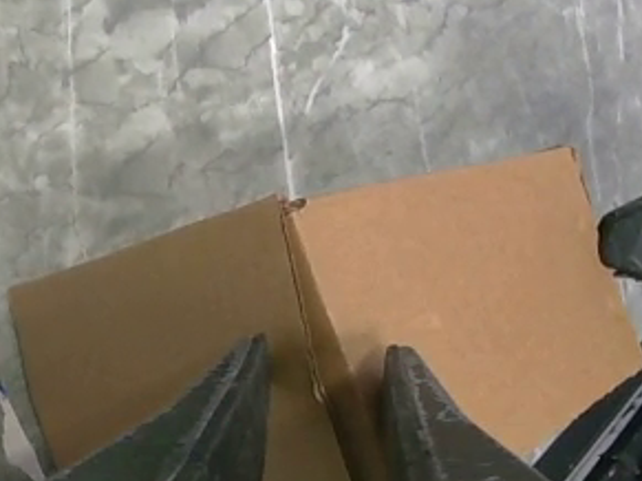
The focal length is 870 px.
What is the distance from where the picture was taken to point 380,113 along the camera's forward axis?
0.333 metres

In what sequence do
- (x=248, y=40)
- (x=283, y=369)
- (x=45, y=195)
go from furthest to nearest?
(x=248, y=40) > (x=45, y=195) > (x=283, y=369)

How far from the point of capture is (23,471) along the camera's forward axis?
0.694ft

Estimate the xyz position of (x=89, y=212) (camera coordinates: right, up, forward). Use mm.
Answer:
(-63, 7, 238)

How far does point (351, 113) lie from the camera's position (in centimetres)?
32.2

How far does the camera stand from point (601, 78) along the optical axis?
47.3cm

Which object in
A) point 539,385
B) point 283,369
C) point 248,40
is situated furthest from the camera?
point 248,40

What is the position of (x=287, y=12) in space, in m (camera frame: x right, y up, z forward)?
(-0.011, 0.081, 0.309)

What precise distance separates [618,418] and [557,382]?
0.264 metres

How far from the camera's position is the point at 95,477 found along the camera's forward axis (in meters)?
0.087

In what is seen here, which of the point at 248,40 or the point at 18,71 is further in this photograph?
the point at 248,40

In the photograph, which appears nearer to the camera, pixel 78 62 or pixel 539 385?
pixel 539 385

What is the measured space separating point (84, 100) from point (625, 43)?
1.207 ft

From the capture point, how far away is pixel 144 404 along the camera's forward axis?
18.5cm

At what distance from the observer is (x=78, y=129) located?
0.791ft

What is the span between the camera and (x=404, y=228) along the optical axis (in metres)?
0.167

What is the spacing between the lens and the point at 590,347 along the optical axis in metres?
0.200

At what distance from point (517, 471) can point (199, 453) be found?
34 mm

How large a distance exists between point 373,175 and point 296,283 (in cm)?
17.7

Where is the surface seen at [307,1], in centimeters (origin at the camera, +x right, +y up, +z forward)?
(-0.5, 8.7, 31.8)

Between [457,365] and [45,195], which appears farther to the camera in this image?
[45,195]

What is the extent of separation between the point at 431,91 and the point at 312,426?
9.16 inches

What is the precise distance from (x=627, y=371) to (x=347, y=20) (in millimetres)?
180
